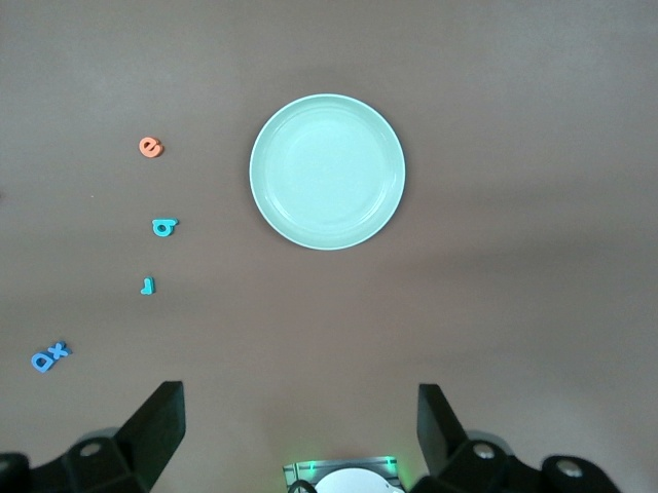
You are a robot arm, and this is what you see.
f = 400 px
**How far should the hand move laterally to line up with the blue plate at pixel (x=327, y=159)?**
9mm right, approximately.

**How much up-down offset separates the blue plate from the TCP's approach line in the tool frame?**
You need 133mm up.

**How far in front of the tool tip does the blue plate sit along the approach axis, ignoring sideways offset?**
Still 378mm.

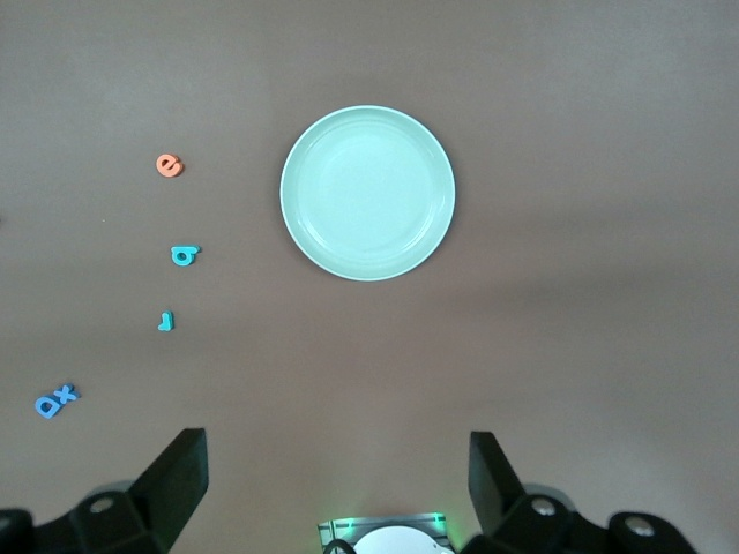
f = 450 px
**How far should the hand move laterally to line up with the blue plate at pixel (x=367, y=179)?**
9mm right, approximately.

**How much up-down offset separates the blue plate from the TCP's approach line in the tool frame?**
You need 133mm up.

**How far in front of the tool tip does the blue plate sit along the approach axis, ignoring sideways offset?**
Still 378mm.

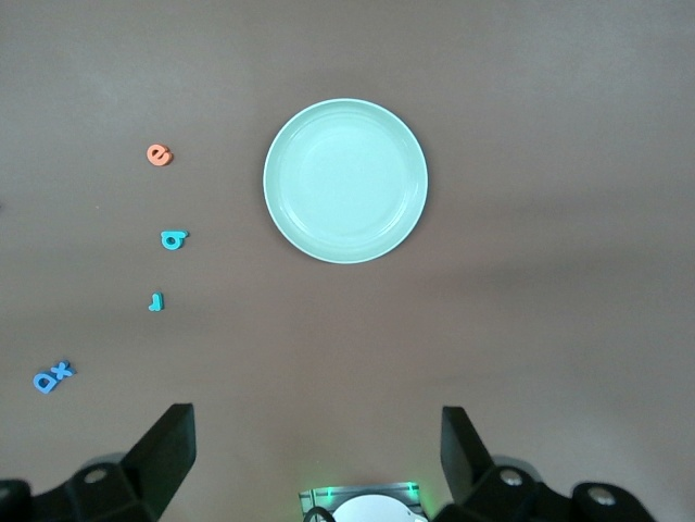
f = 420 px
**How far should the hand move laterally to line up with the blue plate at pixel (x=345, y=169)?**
9mm right, approximately.

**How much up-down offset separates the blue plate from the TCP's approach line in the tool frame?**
You need 133mm up.

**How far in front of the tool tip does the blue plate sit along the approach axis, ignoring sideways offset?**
Still 379mm.

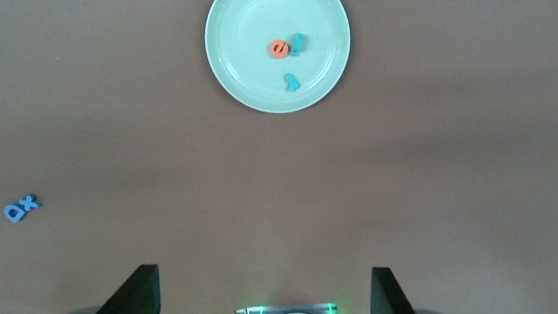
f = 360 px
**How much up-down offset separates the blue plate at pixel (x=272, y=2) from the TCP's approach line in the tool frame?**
You need 214mm up.

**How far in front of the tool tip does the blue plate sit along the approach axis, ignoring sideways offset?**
Still 360mm.

